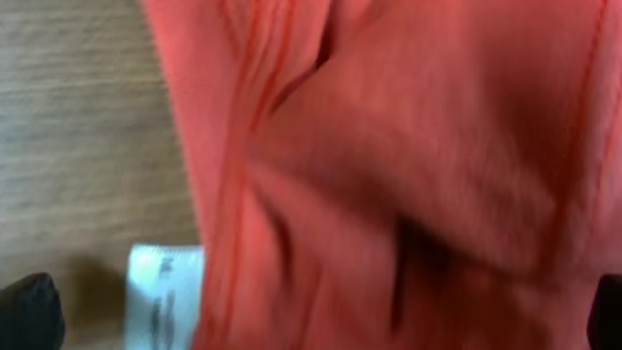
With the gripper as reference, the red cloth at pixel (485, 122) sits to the right.
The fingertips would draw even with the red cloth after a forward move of 0.016 m.
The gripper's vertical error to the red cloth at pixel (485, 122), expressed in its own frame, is 0.027 m up.
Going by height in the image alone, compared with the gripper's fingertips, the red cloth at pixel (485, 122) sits higher.
